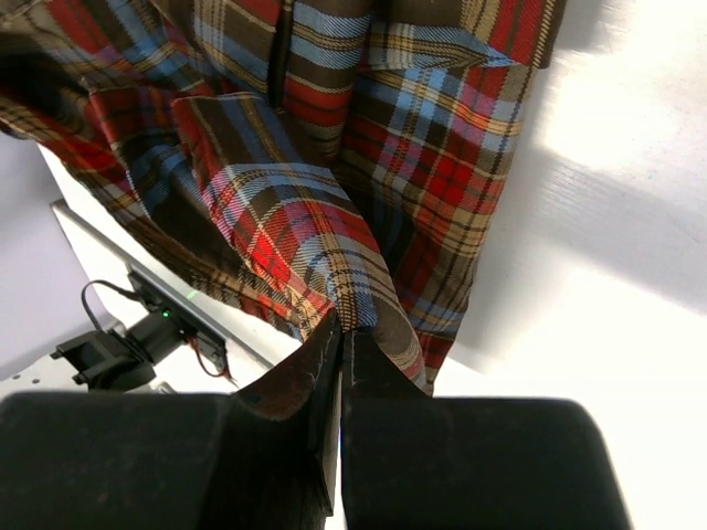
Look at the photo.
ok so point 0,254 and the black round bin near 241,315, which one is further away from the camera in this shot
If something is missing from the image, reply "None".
None
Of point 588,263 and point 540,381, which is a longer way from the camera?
point 540,381
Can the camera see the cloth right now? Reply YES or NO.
YES
